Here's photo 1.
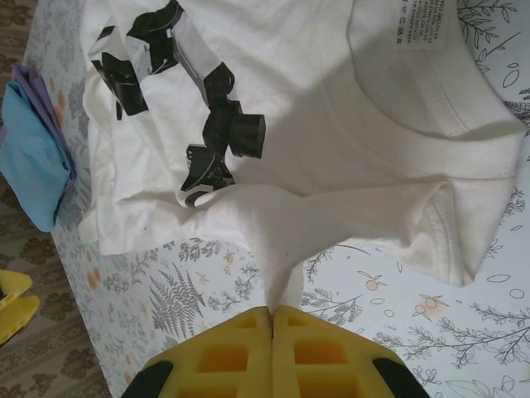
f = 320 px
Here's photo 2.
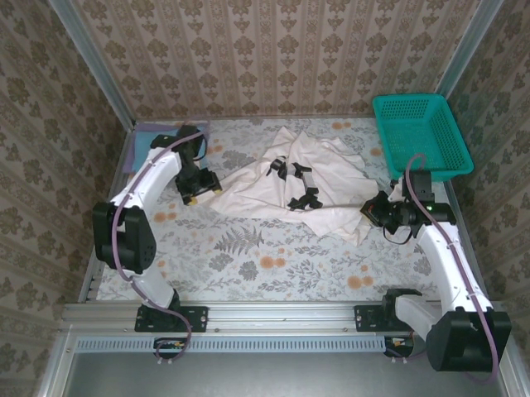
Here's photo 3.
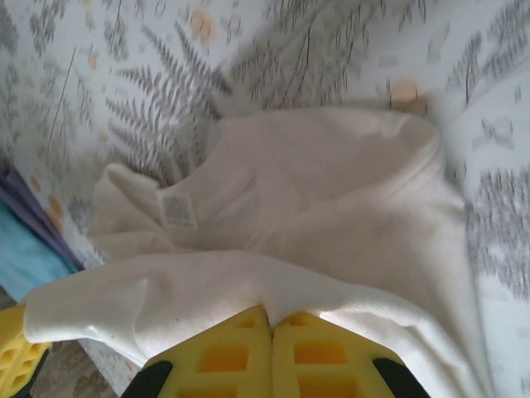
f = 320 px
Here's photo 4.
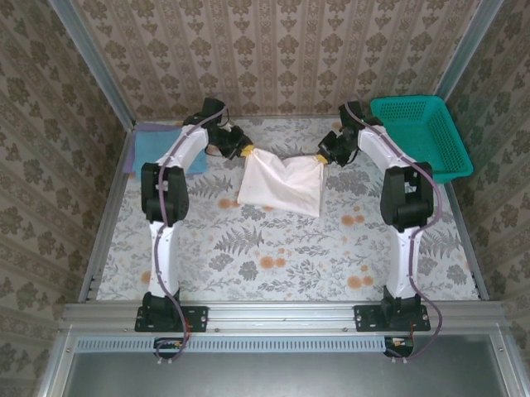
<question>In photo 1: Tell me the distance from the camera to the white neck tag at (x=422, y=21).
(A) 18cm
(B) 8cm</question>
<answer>A</answer>
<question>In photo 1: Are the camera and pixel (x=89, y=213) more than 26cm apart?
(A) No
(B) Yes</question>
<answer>B</answer>
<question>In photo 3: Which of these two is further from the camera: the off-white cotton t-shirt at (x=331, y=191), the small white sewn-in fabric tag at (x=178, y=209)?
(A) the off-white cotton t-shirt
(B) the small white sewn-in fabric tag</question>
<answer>B</answer>
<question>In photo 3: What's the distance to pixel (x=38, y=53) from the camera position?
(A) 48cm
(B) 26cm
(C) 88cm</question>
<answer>B</answer>
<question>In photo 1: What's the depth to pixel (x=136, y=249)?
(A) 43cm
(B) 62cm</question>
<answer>A</answer>
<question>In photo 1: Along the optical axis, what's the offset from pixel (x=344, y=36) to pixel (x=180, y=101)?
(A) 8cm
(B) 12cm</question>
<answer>B</answer>
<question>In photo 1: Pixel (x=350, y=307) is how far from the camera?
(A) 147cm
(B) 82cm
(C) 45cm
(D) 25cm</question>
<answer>D</answer>
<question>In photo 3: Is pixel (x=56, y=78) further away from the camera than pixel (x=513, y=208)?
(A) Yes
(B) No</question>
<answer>A</answer>
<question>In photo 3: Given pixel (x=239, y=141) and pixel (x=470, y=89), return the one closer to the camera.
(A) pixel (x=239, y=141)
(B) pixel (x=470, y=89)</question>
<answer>B</answer>
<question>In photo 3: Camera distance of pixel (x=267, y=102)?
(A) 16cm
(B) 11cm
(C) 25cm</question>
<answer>A</answer>
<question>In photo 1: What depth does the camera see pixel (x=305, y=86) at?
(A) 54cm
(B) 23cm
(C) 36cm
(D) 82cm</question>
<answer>B</answer>
